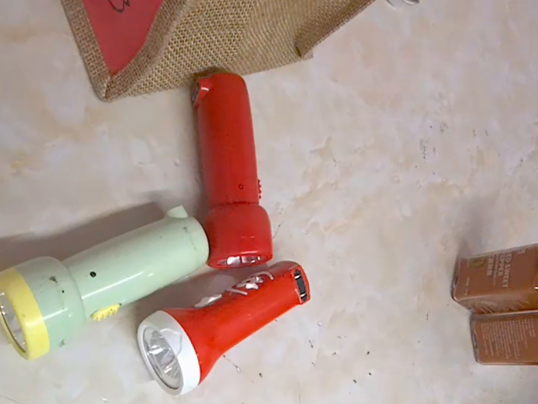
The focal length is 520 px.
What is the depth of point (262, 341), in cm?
37.5
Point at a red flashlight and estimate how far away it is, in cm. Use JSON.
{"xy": [187, 338], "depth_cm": 29.4}
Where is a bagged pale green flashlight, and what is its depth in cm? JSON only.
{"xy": [52, 295], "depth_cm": 25.8}
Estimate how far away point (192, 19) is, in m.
0.326
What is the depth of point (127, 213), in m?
0.332
